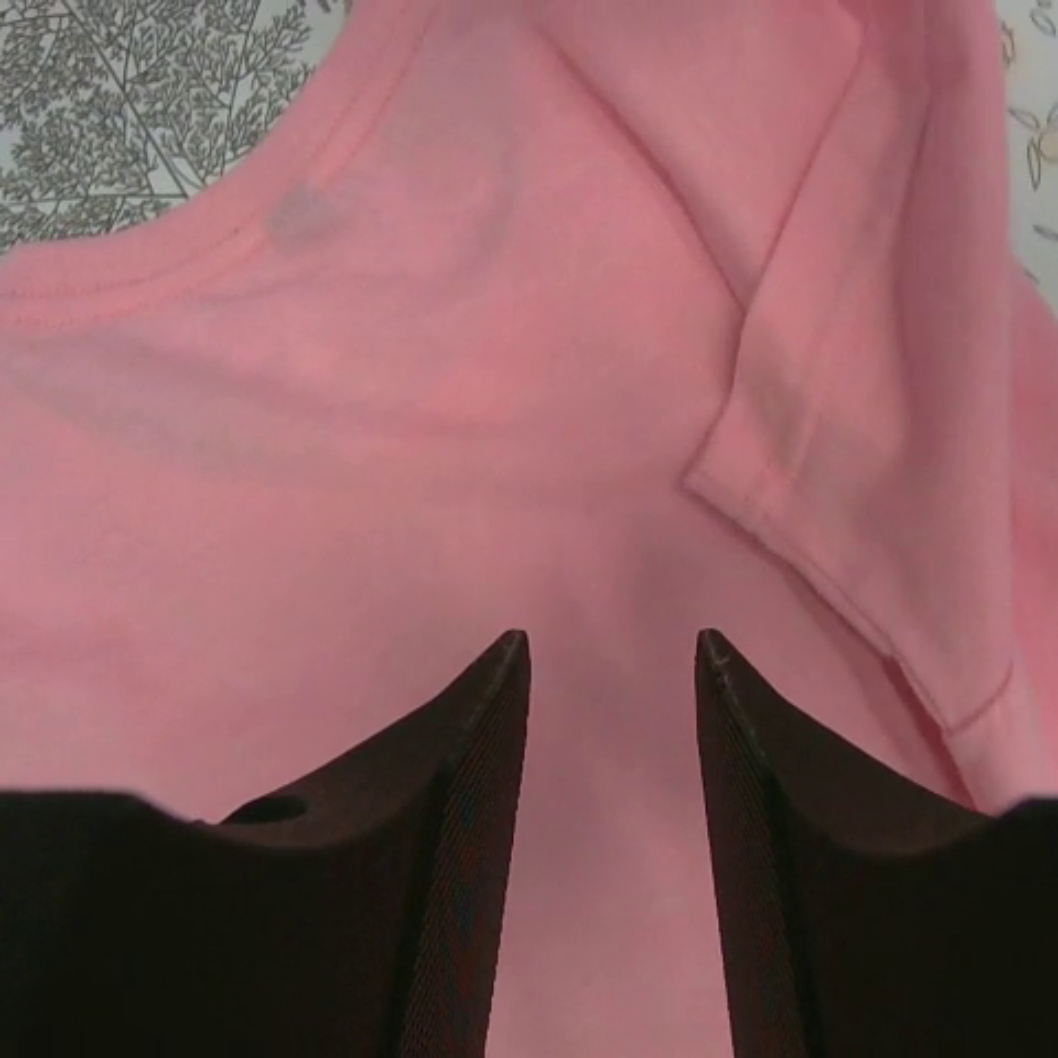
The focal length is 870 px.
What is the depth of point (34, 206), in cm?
23.2
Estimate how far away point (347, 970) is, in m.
0.057
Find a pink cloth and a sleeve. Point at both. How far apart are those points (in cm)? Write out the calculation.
Pink cloth: pixel (609, 329), depth ≈ 21.0 cm
Sleeve: pixel (918, 441), depth ≈ 19.7 cm
Gap across the image ≈ 7.6 cm
Depth gap = 21.0 - 19.7 = 1.3 cm
Distance = √(gap across the image² + depth gap²) = √(7.6² + 1.3²) = 7.7 cm
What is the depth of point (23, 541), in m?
0.231
